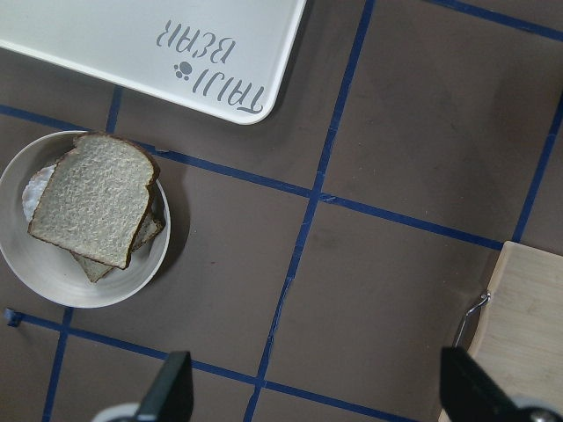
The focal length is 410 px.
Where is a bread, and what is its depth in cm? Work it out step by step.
Location: (91, 211)
Endpoints: (75, 253), (118, 138)
Apparent size = sqrt((118 - 75)^2 + (253 - 138)^2) = 123 px
Physical size: about 13.4 cm
Distance from the camera = focal length * physical size / apparent size = 410 * 13.4 / 123 = 44.7 cm
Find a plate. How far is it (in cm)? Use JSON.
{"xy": [46, 267], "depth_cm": 47.9}
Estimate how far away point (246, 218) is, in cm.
47.3
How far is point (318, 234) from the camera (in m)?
0.473
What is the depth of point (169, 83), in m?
0.455
